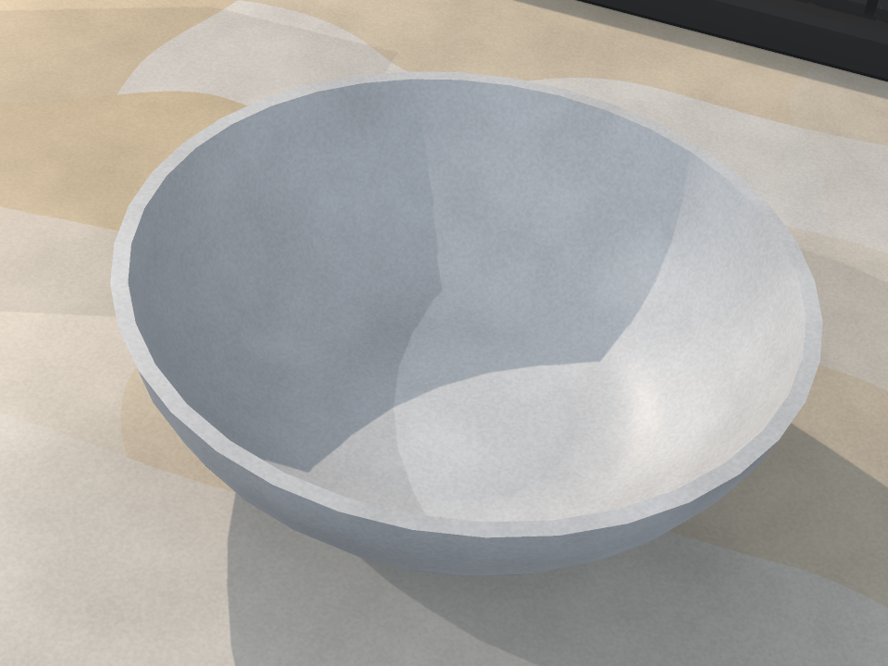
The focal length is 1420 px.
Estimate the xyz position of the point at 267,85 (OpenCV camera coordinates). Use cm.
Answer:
(-4.6, -6.4, 36.7)

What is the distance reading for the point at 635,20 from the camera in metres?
0.408

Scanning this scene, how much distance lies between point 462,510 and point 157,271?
0.072 meters

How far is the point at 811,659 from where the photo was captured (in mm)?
248

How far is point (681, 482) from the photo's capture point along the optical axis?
0.832 feet

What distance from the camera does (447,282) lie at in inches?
12.05

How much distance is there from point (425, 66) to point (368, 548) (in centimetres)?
19.2

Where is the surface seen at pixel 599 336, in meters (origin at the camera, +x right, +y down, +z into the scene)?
(0.033, 0.001, 0.296)

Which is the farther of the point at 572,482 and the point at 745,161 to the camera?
the point at 745,161

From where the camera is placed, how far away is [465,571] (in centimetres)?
22.3

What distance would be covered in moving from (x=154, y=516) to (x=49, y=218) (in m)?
0.092

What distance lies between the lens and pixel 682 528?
268 mm

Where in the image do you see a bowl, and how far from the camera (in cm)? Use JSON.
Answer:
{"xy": [464, 319], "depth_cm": 30.0}

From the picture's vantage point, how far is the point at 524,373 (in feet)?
0.949

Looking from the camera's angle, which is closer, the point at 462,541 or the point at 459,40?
the point at 462,541

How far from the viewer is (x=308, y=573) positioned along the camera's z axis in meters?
0.252

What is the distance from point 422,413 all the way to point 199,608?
6.0cm

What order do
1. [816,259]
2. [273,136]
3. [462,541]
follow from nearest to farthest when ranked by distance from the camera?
[462,541] < [273,136] < [816,259]
